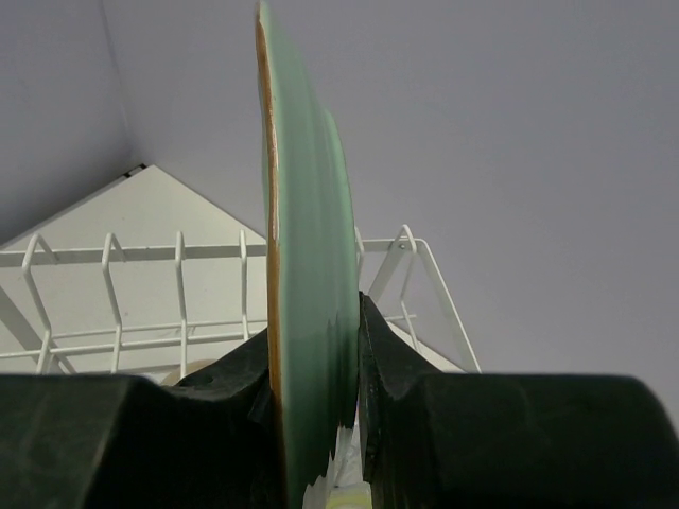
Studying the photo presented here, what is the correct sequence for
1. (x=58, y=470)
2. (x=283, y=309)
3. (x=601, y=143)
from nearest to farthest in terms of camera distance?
(x=58, y=470), (x=283, y=309), (x=601, y=143)

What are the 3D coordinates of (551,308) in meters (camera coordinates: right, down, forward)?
(0.196, 0.053, 0.398)

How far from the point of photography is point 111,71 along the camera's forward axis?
0.557 metres

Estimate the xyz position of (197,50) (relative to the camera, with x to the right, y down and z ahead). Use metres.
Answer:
(-0.163, -0.220, 0.448)

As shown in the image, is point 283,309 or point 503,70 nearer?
point 283,309

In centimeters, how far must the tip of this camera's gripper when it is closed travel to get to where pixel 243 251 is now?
12.5

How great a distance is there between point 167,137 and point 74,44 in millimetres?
145

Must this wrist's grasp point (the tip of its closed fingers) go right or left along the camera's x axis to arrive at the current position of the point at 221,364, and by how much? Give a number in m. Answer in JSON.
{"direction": "left", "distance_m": 0.021}

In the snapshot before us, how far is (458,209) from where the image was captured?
38.8 cm

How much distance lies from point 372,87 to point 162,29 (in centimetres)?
26.8

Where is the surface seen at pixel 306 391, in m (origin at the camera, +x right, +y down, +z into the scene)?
(-0.008, 0.027, 0.081)

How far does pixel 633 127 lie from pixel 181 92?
1.543 ft

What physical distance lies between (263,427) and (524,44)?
0.984 feet

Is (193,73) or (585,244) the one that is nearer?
(585,244)

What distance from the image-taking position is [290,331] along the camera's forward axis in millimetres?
78

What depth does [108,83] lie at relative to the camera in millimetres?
563

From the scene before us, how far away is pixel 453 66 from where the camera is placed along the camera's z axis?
0.314 metres

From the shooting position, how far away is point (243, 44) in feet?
1.342

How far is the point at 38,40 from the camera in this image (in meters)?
0.464

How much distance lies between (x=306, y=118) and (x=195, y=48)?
0.426 meters

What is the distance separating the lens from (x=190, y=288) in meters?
0.505

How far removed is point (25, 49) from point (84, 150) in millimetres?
151

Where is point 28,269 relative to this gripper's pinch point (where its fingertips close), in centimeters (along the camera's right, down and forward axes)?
(-15.8, -1.0, 6.1)

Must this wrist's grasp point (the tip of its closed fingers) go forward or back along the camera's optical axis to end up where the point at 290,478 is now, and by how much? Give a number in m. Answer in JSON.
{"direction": "back", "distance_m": 0.070}

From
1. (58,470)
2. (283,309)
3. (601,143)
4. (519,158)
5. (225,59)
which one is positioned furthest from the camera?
(225,59)

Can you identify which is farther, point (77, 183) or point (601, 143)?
point (77, 183)

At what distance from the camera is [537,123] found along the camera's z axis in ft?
1.003
